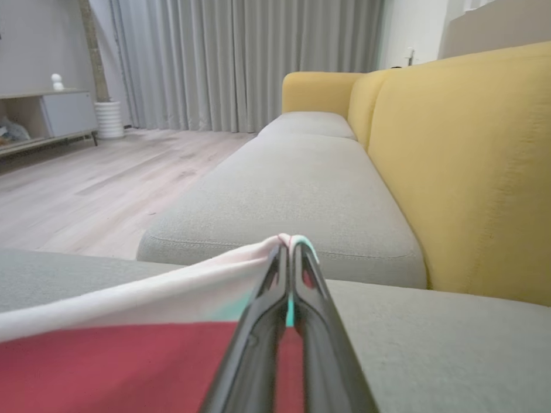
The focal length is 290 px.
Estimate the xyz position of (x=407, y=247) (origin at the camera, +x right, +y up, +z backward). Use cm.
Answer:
(25.0, -7.8, -53.2)

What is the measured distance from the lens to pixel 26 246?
1168mm

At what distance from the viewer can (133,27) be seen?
11.291 ft

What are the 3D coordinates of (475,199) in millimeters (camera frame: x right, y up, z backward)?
(308, 11, -433)

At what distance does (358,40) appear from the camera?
3.180 meters

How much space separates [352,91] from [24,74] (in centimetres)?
271.2

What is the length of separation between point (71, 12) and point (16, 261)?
3506mm

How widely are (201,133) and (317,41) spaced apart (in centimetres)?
164.3

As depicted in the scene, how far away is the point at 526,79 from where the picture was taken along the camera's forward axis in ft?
1.240

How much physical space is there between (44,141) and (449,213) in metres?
2.801

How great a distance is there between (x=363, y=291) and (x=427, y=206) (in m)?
0.327

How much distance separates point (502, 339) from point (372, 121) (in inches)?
52.71

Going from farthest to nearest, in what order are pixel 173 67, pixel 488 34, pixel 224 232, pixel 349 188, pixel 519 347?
pixel 173 67
pixel 488 34
pixel 349 188
pixel 224 232
pixel 519 347

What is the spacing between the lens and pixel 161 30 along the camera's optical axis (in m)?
3.414

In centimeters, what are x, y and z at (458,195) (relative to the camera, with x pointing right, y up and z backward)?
(30.7, 1.9, -47.4)

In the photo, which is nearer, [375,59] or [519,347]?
[519,347]

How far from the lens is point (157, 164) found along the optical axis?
2.305 m

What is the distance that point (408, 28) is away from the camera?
6.660ft

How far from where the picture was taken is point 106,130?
121.98 inches

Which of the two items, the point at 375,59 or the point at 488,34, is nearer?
the point at 488,34

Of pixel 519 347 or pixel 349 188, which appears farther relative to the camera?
pixel 349 188

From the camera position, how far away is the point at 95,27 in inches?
117.26

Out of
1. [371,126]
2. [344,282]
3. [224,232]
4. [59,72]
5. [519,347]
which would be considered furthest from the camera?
[59,72]
